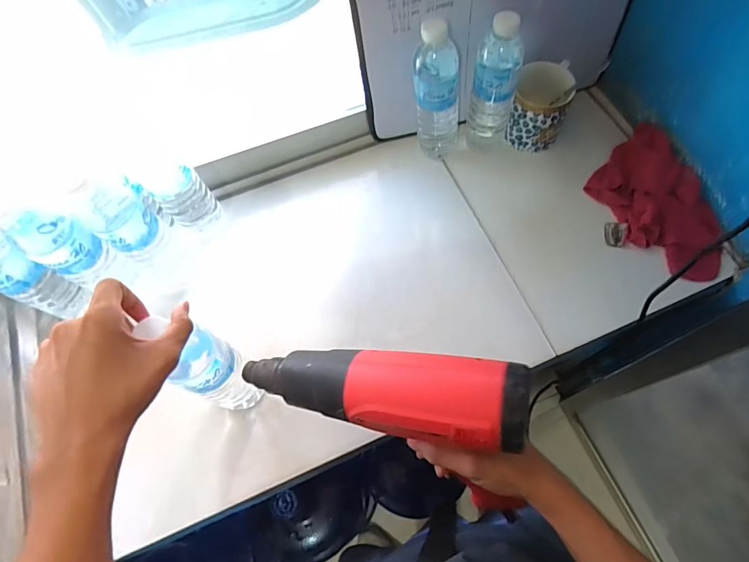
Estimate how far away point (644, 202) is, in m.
0.592
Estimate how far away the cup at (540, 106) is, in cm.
64.2
